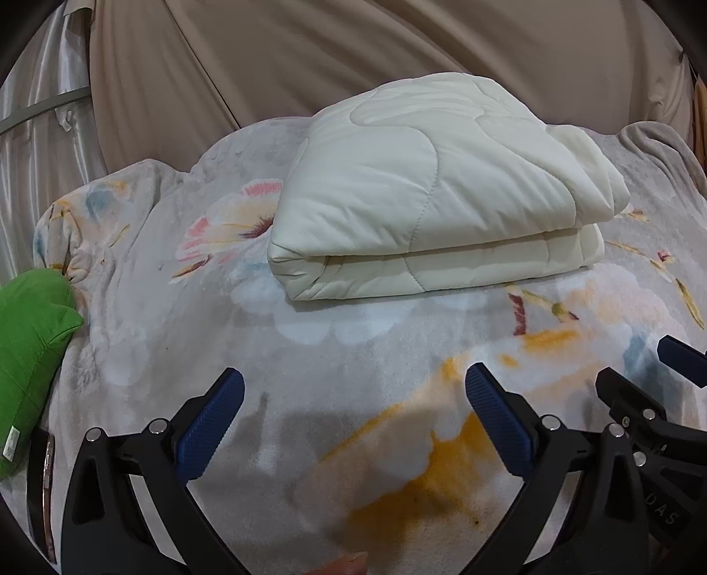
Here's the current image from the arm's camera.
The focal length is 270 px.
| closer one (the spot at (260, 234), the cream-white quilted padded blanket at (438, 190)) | cream-white quilted padded blanket at (438, 190) |
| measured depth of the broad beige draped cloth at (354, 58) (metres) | 0.363 |
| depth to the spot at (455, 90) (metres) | 0.188 |
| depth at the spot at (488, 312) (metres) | 0.165 |
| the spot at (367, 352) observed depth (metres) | 0.159 |
